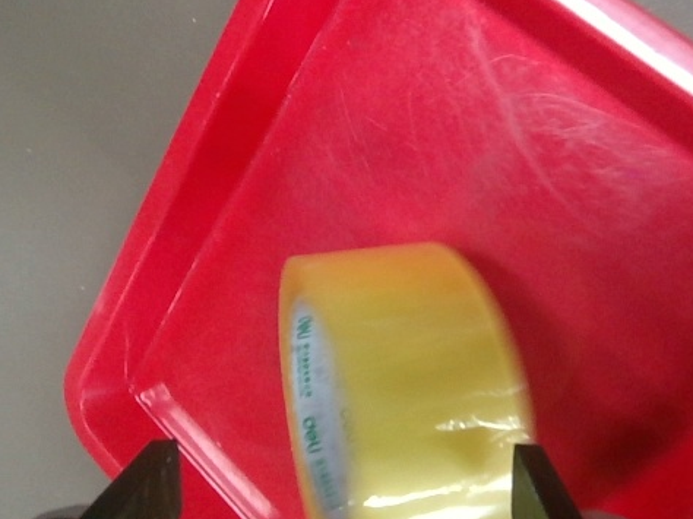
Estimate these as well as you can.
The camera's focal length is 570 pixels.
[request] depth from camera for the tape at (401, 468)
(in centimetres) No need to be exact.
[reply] 16 centimetres
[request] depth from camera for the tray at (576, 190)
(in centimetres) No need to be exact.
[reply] 21 centimetres
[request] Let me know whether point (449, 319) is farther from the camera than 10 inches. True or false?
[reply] False
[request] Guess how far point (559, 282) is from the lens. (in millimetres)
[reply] 217 millimetres
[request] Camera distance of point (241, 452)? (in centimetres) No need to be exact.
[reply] 32 centimetres
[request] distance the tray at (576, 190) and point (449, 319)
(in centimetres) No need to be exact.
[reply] 8 centimetres
